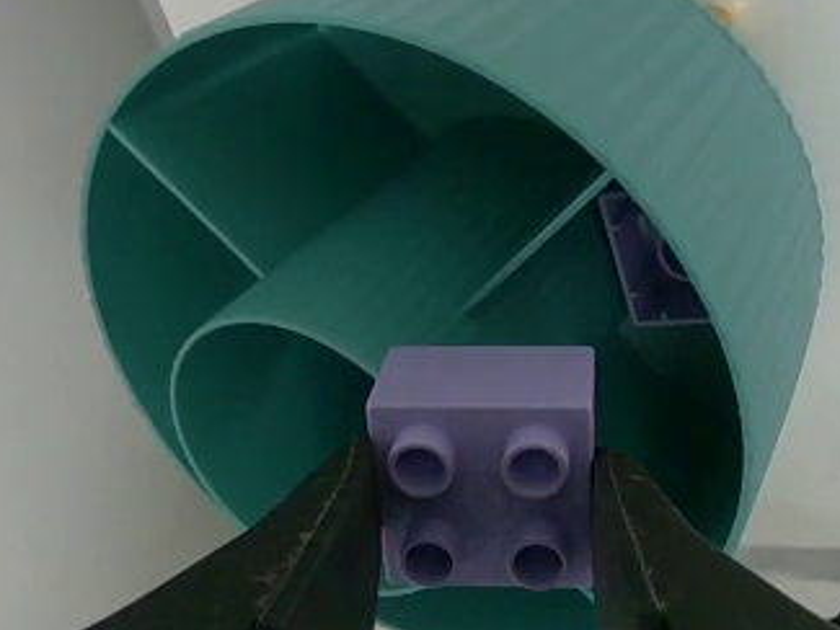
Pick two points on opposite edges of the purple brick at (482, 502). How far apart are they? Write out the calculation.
Physical size ~ 3.6 cm
Edge pixels: (482, 347), (482, 587)
Apparent size = 587 - 347 = 240 px
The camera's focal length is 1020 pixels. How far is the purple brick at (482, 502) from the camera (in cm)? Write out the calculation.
Depth = focal length * physical size / apparent size = 1020 * 3.6 / 240 = 15.3 cm
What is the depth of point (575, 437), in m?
0.139
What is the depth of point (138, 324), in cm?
22.8
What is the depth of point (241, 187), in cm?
20.8
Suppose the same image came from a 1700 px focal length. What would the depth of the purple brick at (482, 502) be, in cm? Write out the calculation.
Depth = focal length * physical size / apparent size = 1700 * 3.6 / 240 = 25.5 cm
